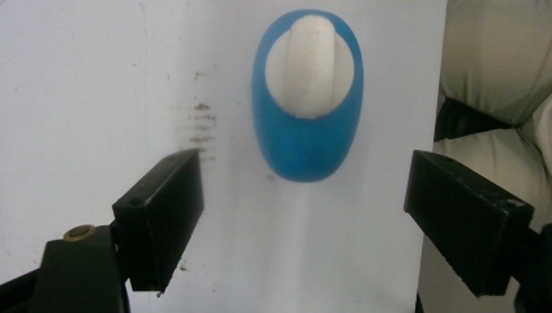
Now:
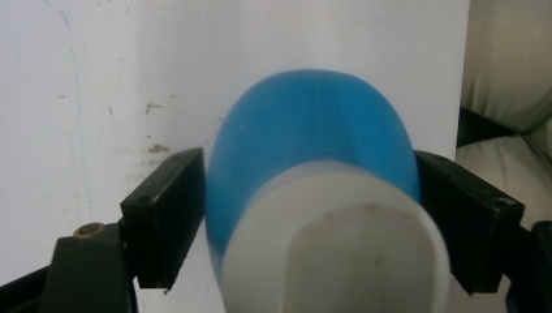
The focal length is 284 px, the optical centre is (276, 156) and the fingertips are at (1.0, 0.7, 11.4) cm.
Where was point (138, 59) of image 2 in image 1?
[192, 38]
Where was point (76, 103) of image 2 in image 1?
[144, 71]
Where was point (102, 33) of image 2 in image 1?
[167, 19]
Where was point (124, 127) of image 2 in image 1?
[177, 89]
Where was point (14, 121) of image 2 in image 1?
[99, 83]
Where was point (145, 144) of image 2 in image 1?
[192, 103]
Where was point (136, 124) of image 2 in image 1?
[186, 88]
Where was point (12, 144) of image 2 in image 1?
[95, 100]
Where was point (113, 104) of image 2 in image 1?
[171, 72]
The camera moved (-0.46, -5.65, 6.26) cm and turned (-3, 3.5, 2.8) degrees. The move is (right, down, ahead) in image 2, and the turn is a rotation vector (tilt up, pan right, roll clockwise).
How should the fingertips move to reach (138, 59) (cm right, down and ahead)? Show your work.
Same point in image 1: (192, 38)
Lens distortion: small
Without the rotation = (192, 38) rotated by (3, -3.5, -2.8) degrees = (164, 22)
Shift in y = 22 - 59 = -37 px
Pixels from centre = 22 - 156 = -134 px
Depth = (focal length · move down - pixels from centre · move ahead) / shift = (284 · (-5.65) - (-134) · 6.26) / (-37) = (-1604.6 - (-838.84)) / (-37) = -765.76 / (-37) = 20.7 cm
Right of the camera = (x - centre x) · depth / focal length = (138 - 276) · 20.7 / 284 = -10.1 cm
Down from the camera = (y - centre y) · depth / focal length = (59 - 156) · 20.7 / 284 = -7.1 cm
Offset = (right, down, depth) - fingertips = (-10.1, -7.1, 20.7) - (1.0, 0.7, 11.4) = (-11.1, -7.8, 9.3) cm
Between the fingers? no
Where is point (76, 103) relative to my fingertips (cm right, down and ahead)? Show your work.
Same point in image 1: (144, 71)
Lens distortion: small
Without the rotation = (144, 71) rotated by (3, -3.5, -2.8) degrees = (115, 59)
Shift in y = 59 - 103 = -44 px
Pixels from centre = 59 - 156 = -97 px
Depth = (focal length · move down - pixels from centre · move ahead) / shift = (284 · (-5.65) - (-97) · 6.26) / (-44) = (-1604.6 - (-607.22)) / (-44) = -997.38 / (-44) = 22.7 cm
Right of the camera ≈ -16.2 cm
Down from the camera ≈ -4.3 cm
Offset = (right, down, depth) - fingertips = (-16.2, -4.3, 22.7) - (1.0, 0.7, 11.4) = (-17.2, -5.0, 11.3) cm
Between the fingers? no
